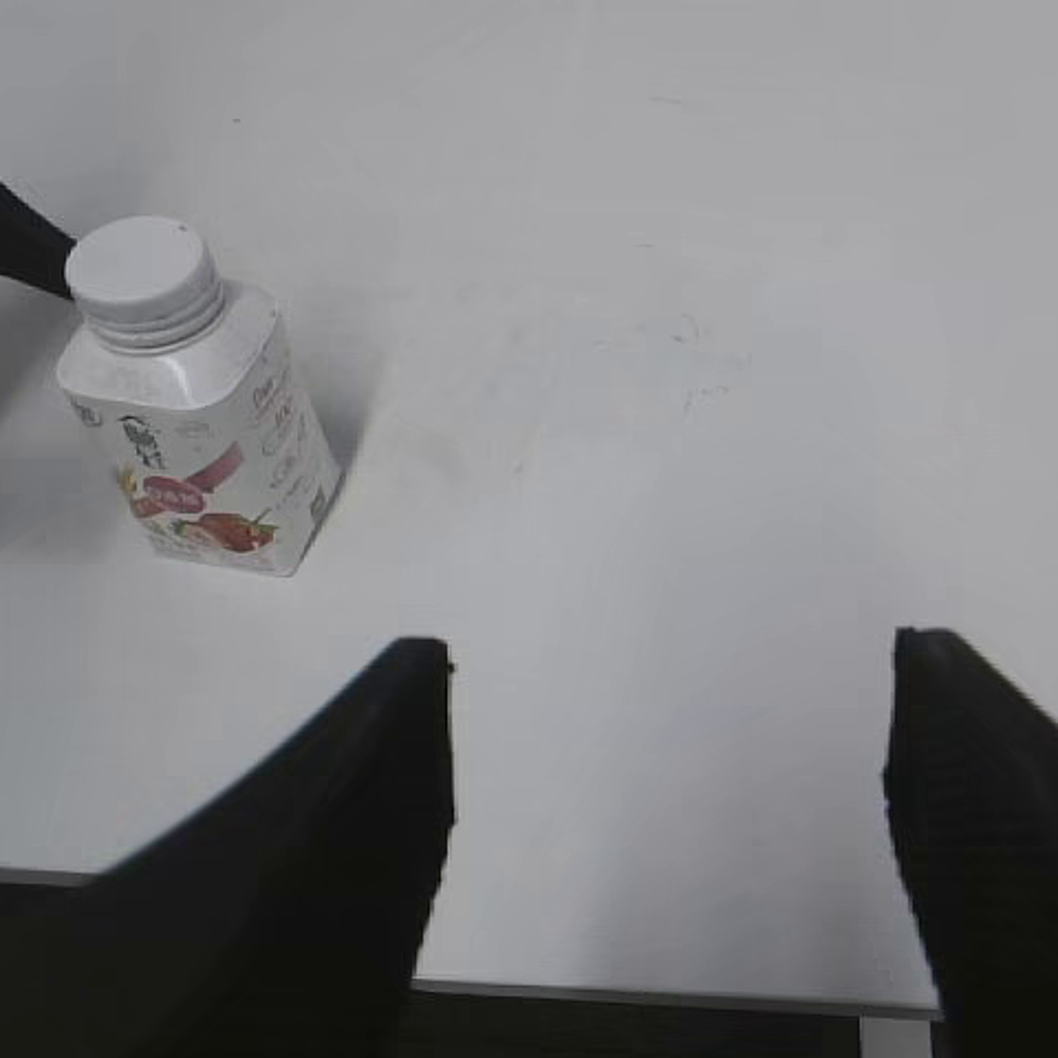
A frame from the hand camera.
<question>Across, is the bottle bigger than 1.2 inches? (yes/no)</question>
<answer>yes</answer>
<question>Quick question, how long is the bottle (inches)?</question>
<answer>around 5.2 inches</answer>
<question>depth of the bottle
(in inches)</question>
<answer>around 12.5 inches</answer>
